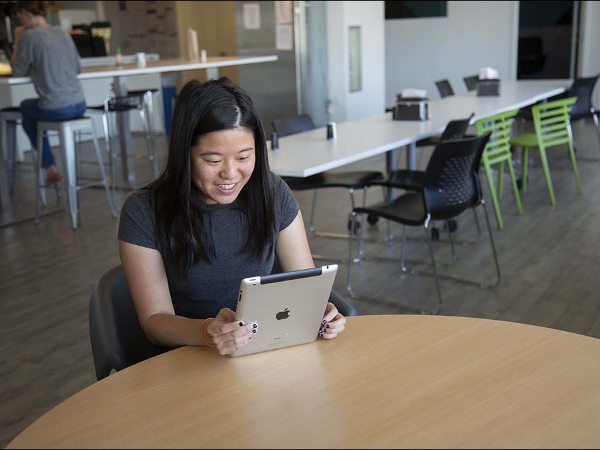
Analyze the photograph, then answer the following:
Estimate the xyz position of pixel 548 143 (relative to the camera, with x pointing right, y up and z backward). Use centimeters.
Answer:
(199, 65, -586)

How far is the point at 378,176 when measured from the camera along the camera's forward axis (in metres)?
4.57

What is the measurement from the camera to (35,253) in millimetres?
4778

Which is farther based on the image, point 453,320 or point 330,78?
point 330,78

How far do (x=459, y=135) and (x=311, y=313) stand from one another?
315cm

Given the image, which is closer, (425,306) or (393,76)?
(425,306)

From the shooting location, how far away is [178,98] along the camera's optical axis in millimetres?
1775

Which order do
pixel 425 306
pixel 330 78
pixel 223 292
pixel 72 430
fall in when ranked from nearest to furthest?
1. pixel 72 430
2. pixel 223 292
3. pixel 425 306
4. pixel 330 78

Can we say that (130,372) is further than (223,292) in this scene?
No

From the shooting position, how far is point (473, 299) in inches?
150

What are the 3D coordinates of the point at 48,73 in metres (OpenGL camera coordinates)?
(-1.83, 1.10, -5.38)

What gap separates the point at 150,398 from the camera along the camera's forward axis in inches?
56.2

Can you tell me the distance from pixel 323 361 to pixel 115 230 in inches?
155

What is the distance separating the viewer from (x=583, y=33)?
412 inches

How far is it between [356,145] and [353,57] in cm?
537

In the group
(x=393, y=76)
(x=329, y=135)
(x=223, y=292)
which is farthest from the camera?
(x=393, y=76)

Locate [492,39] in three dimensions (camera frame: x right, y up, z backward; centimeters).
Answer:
(285, 276, -1090)

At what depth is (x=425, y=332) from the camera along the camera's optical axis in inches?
66.6

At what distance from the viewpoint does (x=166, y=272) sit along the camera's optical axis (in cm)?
186

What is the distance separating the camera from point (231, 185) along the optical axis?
1812 mm

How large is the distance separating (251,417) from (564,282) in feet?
10.0

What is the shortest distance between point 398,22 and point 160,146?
4724 mm

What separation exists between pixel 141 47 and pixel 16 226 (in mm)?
6432
